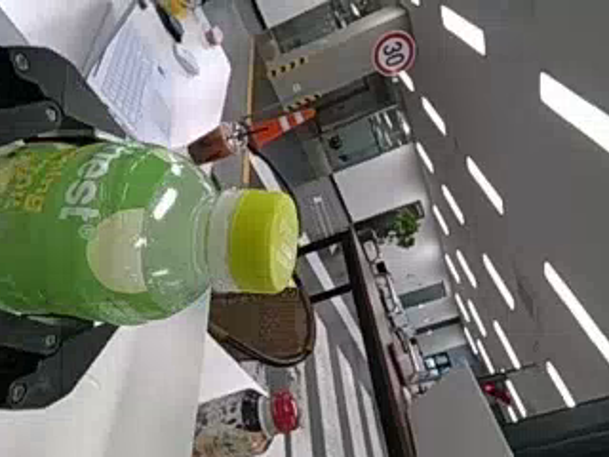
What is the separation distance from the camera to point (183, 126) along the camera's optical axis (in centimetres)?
102.2

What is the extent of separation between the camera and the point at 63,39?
0.69 m

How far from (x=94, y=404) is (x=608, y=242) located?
4180mm

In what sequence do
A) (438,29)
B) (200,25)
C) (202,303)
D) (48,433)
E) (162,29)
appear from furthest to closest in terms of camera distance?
(438,29) → (200,25) → (162,29) → (202,303) → (48,433)

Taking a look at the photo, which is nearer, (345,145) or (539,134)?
(539,134)

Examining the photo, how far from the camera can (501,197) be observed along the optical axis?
17.843 feet

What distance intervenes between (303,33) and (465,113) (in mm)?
4550

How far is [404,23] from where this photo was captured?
274.78 inches

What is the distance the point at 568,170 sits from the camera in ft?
11.99

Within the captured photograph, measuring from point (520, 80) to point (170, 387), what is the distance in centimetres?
437.5

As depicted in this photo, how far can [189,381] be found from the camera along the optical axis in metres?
0.35

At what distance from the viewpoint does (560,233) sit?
4.26 m

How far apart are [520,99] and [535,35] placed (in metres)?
0.76

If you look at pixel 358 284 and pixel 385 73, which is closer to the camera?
pixel 358 284

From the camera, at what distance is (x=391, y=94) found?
389.82 inches

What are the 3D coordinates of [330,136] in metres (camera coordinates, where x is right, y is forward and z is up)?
(0.625, 10.112, 2.267)

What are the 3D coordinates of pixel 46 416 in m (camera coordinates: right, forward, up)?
(-0.188, 0.294, -0.137)

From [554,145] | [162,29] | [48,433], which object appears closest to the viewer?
[48,433]

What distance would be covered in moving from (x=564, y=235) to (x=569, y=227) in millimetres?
187

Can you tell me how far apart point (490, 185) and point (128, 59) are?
18.437ft

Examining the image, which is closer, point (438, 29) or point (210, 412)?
point (210, 412)

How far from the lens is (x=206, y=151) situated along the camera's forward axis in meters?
1.00

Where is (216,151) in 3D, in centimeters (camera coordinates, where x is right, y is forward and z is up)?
(-21.6, 100.1, 18.8)
